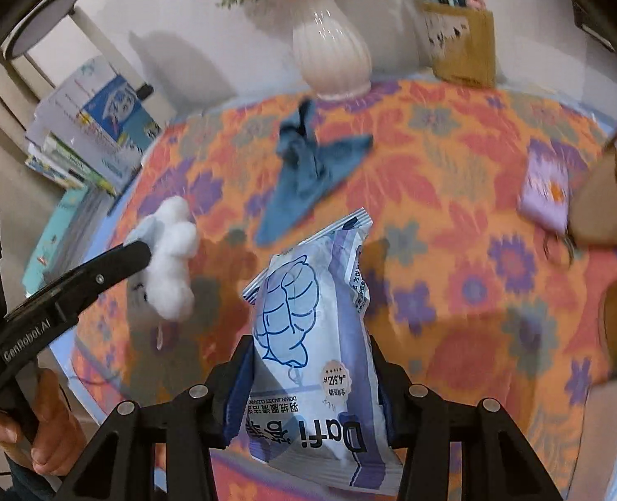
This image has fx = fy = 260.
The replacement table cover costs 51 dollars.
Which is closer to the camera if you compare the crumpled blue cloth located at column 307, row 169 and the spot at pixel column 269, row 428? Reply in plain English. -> Between the crumpled blue cloth located at column 307, row 169 and the spot at pixel column 269, row 428, the one more in the foreground is the spot at pixel column 269, row 428.
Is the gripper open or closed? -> Open, around the bag
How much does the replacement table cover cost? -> The replacement table cover costs 51 dollars.
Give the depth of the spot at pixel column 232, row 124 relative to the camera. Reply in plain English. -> In camera coordinates, the spot at pixel column 232, row 124 has a depth of 34.6 centimetres.
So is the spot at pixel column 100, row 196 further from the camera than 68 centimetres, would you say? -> No.
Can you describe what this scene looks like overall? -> A black gripper reaches over a table with a colourful floral covering, with a blue and white snack bag at its fingers. A white plush item, a twisted blue cloth, a white vase and some books are also around the table. Part of a person's hand shows at the left edge.
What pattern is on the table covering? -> It has a floral pattern with purple, red and grey-green flowers on an orange background.
